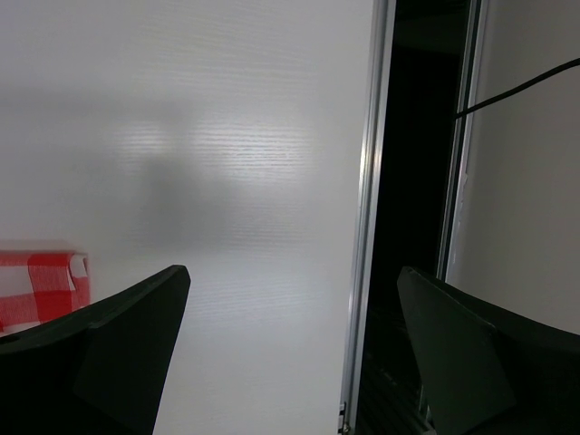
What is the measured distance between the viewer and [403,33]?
409mm

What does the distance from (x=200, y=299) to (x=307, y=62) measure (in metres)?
0.265

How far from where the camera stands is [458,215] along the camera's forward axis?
1.558 ft

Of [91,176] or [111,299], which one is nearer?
[111,299]

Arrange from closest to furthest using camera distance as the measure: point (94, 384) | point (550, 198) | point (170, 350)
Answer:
point (94, 384) → point (170, 350) → point (550, 198)

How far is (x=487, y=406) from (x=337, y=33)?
1.180ft

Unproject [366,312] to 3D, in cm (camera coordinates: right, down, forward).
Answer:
(8.6, 11.1, 44.0)

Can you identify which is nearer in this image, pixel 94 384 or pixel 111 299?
pixel 94 384

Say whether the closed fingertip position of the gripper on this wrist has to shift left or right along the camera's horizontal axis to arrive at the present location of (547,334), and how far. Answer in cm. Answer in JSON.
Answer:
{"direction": "right", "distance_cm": 5.5}

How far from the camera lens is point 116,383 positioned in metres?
0.094

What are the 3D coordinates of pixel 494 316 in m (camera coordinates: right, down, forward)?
(0.048, 0.023, 0.087)

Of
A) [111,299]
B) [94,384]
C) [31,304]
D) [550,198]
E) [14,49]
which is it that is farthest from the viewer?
[550,198]

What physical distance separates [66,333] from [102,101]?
285 mm

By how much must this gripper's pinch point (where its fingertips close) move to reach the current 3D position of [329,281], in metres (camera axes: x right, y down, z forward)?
(0.041, 0.048, 0.270)

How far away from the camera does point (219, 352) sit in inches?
15.61

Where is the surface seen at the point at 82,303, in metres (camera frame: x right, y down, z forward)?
(-0.204, 0.077, 0.335)

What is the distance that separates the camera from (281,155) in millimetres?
366

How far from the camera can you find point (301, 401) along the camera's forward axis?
448 mm

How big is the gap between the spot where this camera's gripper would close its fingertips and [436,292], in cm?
6.1

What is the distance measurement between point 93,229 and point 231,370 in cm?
21.3

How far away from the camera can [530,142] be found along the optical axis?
0.399 metres

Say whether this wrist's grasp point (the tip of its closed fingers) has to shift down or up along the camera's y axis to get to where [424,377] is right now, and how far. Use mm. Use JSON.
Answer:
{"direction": "down", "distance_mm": 30}

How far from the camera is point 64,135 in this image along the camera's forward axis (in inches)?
11.94

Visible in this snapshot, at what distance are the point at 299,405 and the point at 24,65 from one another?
0.452m

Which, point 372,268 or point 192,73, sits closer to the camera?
point 192,73

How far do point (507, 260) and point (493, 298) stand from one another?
5.6 centimetres

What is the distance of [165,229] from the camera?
348 millimetres
